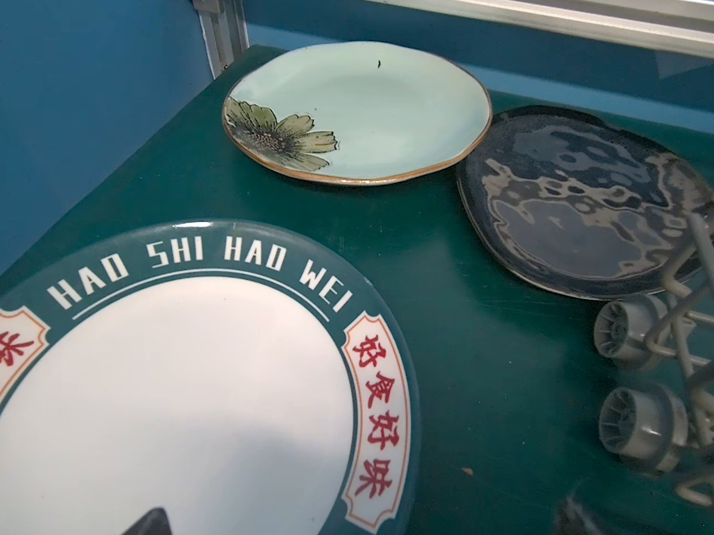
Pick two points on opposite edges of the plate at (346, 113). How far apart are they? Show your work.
Actual size: about 19.1 cm
Opposite edges: (222, 113), (490, 113)
Apparent size = 490 - 222 = 268 px
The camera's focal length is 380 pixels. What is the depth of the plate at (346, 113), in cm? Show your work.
Depth = focal length * actual size / apparent size = 380 * 19.1 / 268 = 27.1 cm
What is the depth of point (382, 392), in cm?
16.3
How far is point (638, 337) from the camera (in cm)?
17.0
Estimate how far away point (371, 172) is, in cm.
24.9
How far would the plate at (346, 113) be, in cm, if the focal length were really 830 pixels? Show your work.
Depth = focal length * actual size / apparent size = 830 * 19.1 / 268 = 59.2 cm
